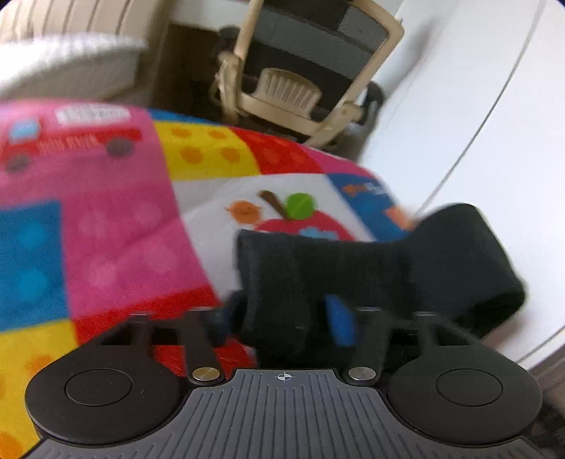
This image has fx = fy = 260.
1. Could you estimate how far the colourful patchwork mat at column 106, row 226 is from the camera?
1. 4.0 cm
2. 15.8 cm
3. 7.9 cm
2.
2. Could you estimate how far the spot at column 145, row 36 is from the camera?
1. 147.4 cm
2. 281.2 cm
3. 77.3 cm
3.
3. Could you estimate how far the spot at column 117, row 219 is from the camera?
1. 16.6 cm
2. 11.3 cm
1.
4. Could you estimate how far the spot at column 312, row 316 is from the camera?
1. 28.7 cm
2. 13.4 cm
2.
